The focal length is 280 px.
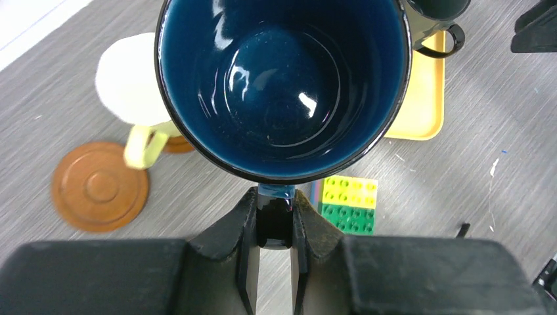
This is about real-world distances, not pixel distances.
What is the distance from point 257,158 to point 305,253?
2.55 inches

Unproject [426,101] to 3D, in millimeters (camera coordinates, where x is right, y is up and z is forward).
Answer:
(214, 84, 407)

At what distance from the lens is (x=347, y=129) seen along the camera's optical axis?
13.2cm

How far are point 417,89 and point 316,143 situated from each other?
1.087ft

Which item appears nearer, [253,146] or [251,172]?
[251,172]

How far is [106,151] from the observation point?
34.2cm

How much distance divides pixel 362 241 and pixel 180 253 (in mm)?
24

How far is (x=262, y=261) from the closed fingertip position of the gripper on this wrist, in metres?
0.243

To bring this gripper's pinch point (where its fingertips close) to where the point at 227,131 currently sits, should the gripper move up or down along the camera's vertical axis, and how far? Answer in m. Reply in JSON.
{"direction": "up", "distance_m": 0.031}

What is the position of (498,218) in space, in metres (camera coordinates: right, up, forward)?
(0.322, -0.087, 0.409)

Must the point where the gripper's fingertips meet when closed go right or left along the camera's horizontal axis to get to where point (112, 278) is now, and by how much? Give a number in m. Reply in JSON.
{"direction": "left", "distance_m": 0.016}

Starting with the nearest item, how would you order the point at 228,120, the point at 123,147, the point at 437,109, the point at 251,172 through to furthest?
1. the point at 251,172
2. the point at 228,120
3. the point at 123,147
4. the point at 437,109

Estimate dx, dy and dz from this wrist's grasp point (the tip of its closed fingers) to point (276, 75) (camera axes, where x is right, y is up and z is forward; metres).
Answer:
(0.001, 0.063, 0.002)

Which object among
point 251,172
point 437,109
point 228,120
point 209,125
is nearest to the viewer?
point 251,172

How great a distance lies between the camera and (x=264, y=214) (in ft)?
0.397

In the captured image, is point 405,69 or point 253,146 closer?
point 405,69

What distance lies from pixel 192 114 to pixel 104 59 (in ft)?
0.610

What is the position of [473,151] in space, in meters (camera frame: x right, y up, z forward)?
(0.288, 0.011, 0.413)

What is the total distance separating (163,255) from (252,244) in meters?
0.073

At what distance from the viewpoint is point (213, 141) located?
4.43 inches

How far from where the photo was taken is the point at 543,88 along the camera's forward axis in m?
0.436

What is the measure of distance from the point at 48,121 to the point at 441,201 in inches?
20.81

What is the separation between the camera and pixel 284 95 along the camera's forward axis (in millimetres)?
153

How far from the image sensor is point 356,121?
5.15 inches

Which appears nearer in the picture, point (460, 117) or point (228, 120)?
point (228, 120)

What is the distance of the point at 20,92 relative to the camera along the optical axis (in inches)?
13.55

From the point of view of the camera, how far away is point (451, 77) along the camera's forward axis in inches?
16.49
